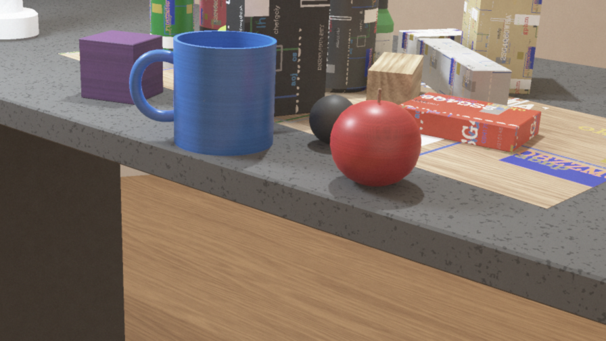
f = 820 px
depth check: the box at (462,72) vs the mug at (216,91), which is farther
box

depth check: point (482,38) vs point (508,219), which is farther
point (482,38)

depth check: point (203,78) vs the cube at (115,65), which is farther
cube at (115,65)

